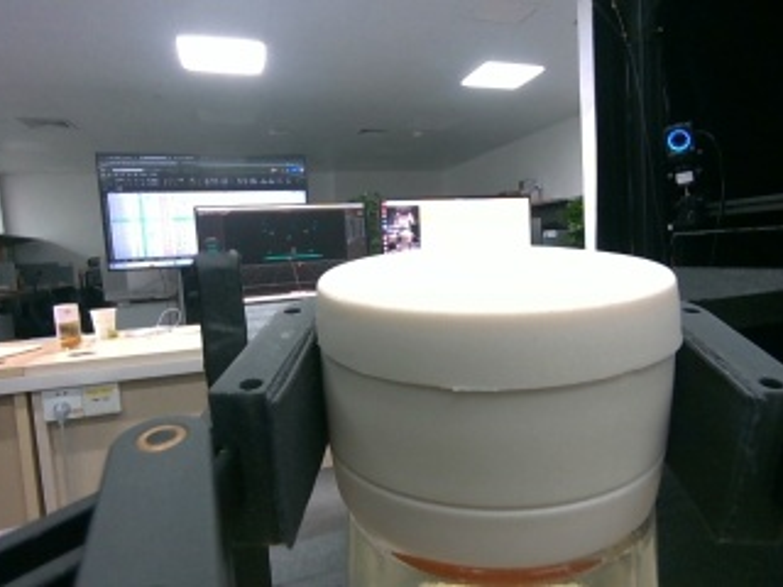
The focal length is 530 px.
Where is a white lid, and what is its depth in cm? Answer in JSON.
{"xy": [541, 316], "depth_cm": 6.6}
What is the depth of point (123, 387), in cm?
129.8
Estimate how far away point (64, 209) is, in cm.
514.4
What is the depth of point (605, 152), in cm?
138.9
